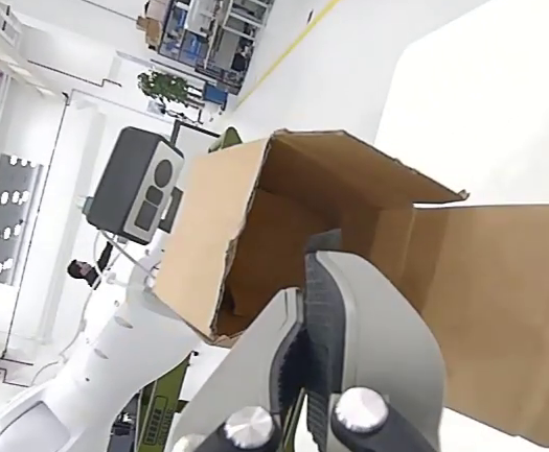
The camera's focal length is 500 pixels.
> What's the as-the-crow-flies distance from the spot at (356, 121) to the carton @ (508, 302)? Round it.
approximately 2.2 m
> How far away from the viewer does the spot at (149, 28) sit? Round it.
approximately 4.7 m
> Which object has the greater depth, the carton @ (508, 302) or the spot at (39, 176)?
the spot at (39, 176)
> Measure how much further back the spot at (137, 220) is relative to the spot at (433, 385). Round it.
approximately 0.2 m
> camera to the spot at (356, 121) distance pls
Round it.
approximately 2.3 m
